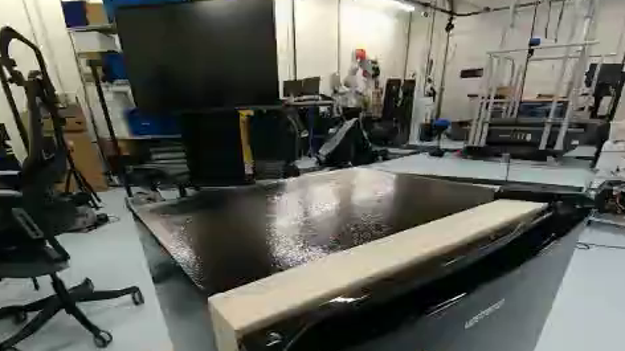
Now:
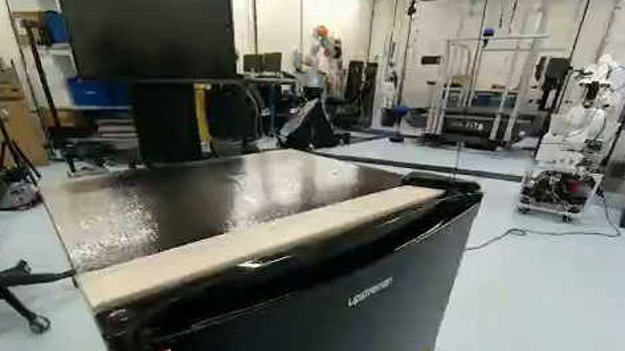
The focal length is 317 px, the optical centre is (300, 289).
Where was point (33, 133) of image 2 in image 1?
[94, 161]
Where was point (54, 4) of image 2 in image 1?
[114, 44]
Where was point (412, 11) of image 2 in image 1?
[450, 27]
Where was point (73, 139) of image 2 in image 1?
[129, 166]
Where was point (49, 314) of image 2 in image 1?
[111, 329]
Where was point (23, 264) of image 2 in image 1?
[87, 281]
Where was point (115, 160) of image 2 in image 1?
[167, 185]
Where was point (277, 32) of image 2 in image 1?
[315, 57]
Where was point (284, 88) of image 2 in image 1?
[321, 109]
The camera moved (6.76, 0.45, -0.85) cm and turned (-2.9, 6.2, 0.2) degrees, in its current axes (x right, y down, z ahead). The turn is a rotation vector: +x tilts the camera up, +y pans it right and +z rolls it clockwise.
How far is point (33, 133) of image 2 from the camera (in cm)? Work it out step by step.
Same point in image 1: (94, 161)
Lens distortion: small
With the camera's turn undone = (94, 161) rotated by (2.9, -6.2, -0.2) degrees = (35, 131)
Parallax in x = 35 - 33 = 2 px, too small to triangulate
Depth by eye ~ 375.8 cm
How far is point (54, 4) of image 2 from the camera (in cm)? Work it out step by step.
Same point in image 1: (114, 44)
Lens distortion: too large to triangulate
Depth by eye ~ 275.5 cm
